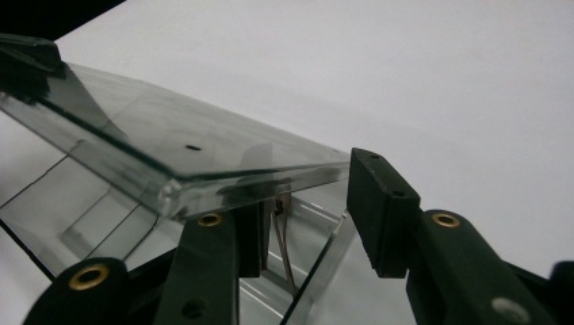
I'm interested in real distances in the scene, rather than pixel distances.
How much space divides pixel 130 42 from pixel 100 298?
1.328 ft

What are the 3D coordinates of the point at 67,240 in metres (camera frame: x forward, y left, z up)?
(0.203, 0.152, -0.054)

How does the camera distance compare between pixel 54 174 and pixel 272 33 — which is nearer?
pixel 54 174

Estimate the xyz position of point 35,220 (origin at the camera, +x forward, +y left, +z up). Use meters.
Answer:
(0.190, 0.163, -0.037)

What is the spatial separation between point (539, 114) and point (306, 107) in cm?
17.2

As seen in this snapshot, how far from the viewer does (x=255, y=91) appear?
0.907 feet

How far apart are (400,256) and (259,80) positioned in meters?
0.242

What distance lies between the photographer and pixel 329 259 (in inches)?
5.72

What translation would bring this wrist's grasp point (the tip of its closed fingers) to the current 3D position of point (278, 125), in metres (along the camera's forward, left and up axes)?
(0.132, 0.015, 0.040)

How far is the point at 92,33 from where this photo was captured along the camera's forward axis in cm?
40.8

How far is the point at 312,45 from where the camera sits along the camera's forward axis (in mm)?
310

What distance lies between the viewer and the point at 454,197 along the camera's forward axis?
182 millimetres

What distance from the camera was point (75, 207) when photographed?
0.208 meters

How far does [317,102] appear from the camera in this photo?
255mm

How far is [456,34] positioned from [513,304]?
310mm

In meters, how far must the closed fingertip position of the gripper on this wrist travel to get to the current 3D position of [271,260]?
0.081

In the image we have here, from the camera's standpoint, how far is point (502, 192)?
7.06 inches

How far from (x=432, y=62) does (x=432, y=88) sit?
0.119ft

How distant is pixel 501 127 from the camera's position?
0.687 feet

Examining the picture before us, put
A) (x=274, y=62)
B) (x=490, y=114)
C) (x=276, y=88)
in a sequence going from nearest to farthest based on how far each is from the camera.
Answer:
(x=490, y=114), (x=276, y=88), (x=274, y=62)

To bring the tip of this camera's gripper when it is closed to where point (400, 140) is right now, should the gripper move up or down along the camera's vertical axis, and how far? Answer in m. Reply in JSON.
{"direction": "up", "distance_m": 0.025}

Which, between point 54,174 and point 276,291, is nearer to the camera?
point 276,291

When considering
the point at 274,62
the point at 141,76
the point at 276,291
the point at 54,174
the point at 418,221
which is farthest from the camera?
the point at 141,76

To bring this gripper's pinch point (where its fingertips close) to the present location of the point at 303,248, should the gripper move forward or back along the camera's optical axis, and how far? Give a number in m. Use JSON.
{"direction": "forward", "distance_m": 0.064}

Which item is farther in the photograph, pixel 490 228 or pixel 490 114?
pixel 490 114

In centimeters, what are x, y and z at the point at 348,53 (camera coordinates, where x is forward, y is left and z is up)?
(29.1, -6.2, 10.9)

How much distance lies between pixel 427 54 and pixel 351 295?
0.750ft
